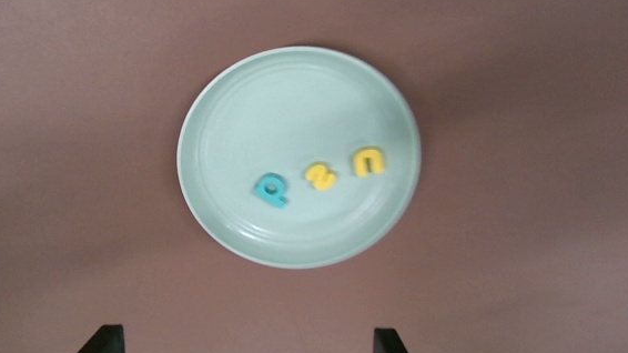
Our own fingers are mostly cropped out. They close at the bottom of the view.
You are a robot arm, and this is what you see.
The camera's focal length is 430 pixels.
Q1. Would a 15 centimeters advance of the TCP along its approach vector fall short of the green plate near (292, 112)?
A1. yes

Q2. Report the horizontal and vertical correction that brings the gripper in line with the green plate near (292, 112). Measure in cm.
A2. 2 centimeters right and 9 centimeters up should do it.

